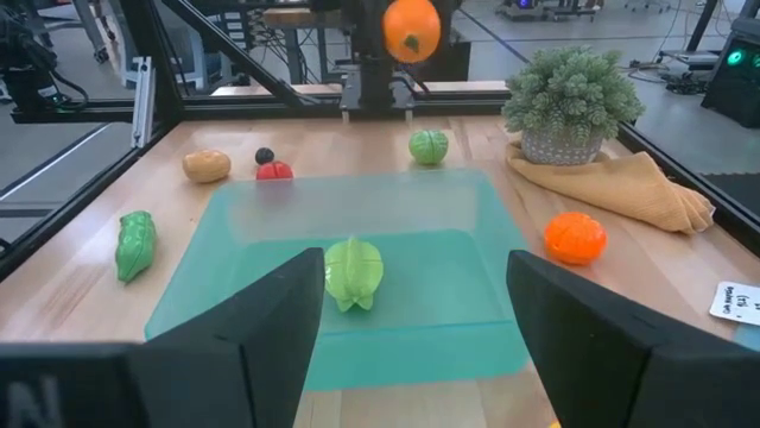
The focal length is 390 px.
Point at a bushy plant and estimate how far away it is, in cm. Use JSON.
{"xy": [574, 101], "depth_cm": 40.6}
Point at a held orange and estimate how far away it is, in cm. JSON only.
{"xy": [413, 27], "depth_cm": 33.5}
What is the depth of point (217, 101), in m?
0.679
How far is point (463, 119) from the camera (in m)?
0.648
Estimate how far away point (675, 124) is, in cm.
257.4
